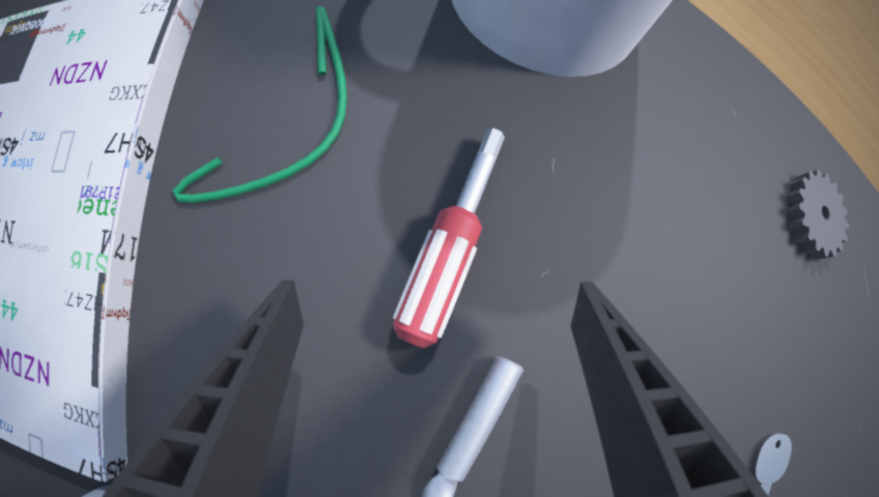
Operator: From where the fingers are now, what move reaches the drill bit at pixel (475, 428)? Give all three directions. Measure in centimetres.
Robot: right 1.2, down 4.2, back 1.0
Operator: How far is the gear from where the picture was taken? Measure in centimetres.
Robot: 15.7
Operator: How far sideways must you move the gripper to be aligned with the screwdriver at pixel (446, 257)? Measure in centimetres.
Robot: right 0.3
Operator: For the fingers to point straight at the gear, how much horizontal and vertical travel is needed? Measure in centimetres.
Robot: right 17.7, up 0.7
